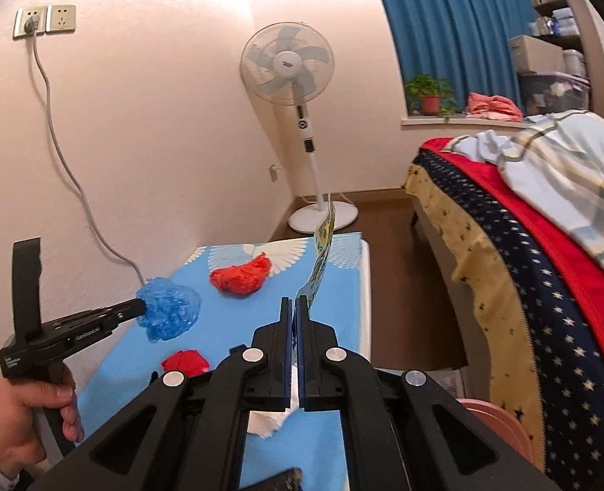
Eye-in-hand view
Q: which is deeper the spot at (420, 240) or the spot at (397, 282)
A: The spot at (420, 240)
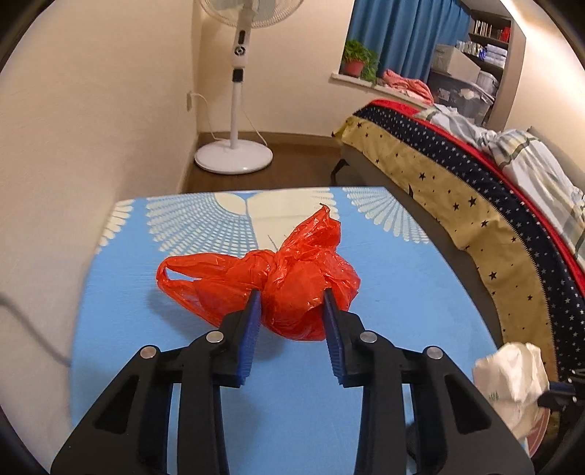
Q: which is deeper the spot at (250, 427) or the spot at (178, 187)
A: The spot at (178, 187)
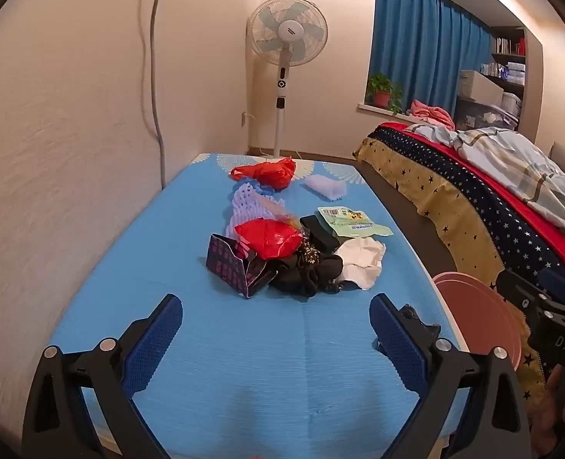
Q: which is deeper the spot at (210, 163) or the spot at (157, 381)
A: The spot at (210, 163)
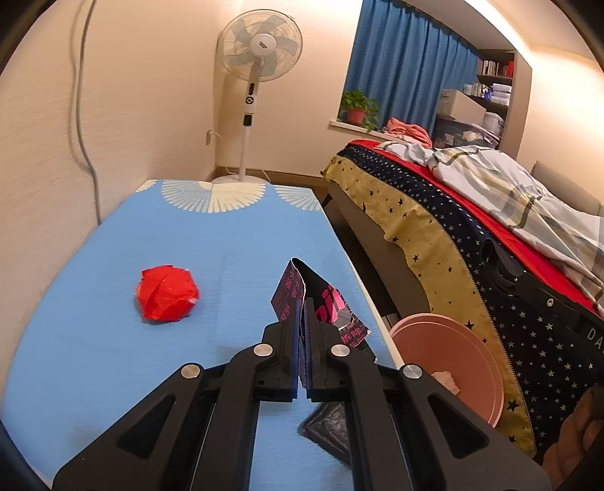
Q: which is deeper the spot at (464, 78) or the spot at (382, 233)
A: The spot at (464, 78)
